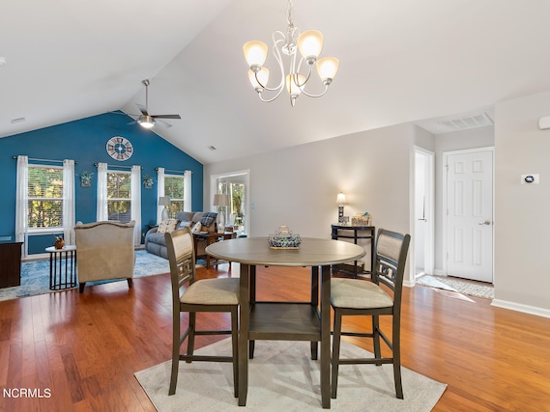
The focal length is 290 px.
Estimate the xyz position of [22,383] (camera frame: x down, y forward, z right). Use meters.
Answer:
(1.14, 1.84, -1.62)

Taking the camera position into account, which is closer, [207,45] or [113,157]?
[207,45]

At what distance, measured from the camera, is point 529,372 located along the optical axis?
6.58ft

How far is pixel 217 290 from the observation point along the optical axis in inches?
70.4

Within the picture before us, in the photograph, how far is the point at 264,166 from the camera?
6.51m

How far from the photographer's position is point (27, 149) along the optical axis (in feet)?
19.4

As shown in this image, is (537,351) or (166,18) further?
(166,18)

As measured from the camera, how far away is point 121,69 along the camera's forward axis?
4.16 meters

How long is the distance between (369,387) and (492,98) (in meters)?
3.34

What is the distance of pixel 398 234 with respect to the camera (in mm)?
1910

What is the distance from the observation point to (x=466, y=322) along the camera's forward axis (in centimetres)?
285

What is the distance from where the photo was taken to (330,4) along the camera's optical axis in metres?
2.82

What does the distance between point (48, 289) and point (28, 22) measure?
3.13 m

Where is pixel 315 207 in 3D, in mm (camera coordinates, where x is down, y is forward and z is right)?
(38, 5415, 761)

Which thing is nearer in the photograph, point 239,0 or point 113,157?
point 239,0

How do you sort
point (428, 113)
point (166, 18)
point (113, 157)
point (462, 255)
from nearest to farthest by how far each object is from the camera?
point (166, 18) < point (428, 113) < point (462, 255) < point (113, 157)

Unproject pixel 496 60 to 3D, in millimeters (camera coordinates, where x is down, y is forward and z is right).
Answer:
(-1438, 2847, 2180)

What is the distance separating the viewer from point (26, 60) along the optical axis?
114 inches

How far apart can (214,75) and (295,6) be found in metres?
2.07

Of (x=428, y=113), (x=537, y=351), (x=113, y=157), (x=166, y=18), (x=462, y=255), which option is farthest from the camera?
(x=113, y=157)

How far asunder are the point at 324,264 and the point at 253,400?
943 mm

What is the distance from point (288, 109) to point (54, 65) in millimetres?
3142

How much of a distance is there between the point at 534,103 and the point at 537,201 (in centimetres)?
104
